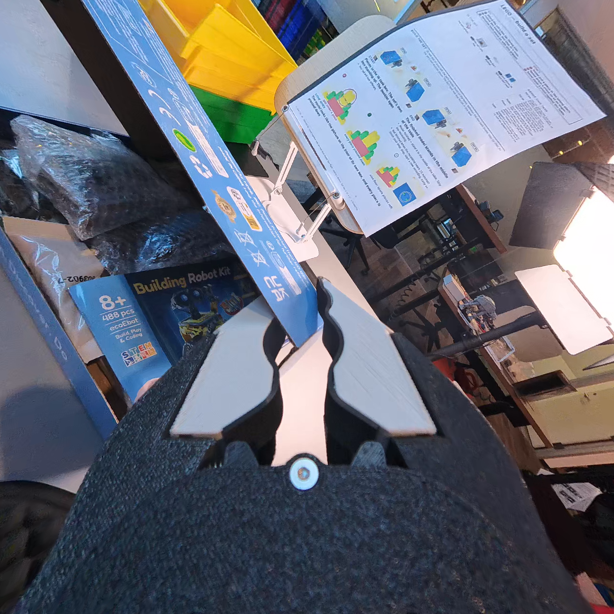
Distance of point (232, 348) from the lens?
Answer: 9 centimeters
Can you tell how far point (165, 261) is from the camera?
Answer: 26 centimeters
What is the depth value of point (579, 376)?
Answer: 339 centimeters
What's the distance to point (524, 534) from the camera position?
Answer: 5 centimeters
how far away is point (455, 175) from the camera in this shot
Answer: 38 centimeters
Range to point (344, 561)?
Answer: 4 centimeters
Estimate depth: point (309, 255).
Answer: 59 centimeters
